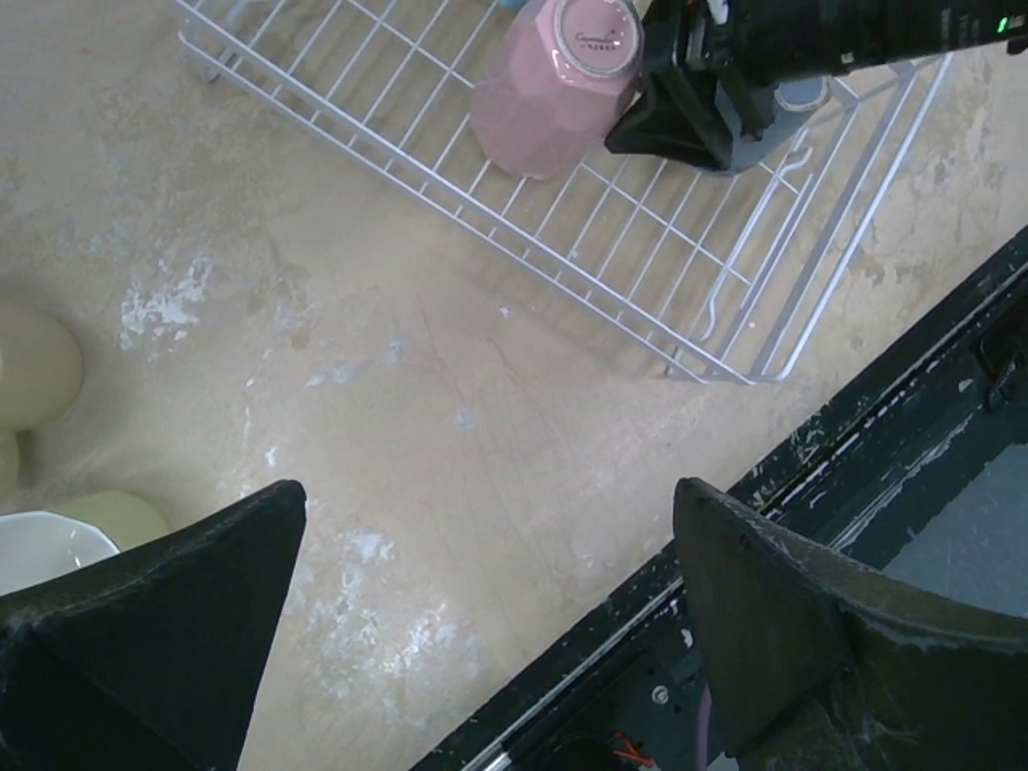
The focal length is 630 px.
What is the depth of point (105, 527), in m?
0.303
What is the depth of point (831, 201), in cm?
53.9
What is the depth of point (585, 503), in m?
0.481
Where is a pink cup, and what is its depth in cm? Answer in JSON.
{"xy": [558, 87], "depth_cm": 32.4}
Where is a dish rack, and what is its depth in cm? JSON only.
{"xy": [715, 269], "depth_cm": 50.9}
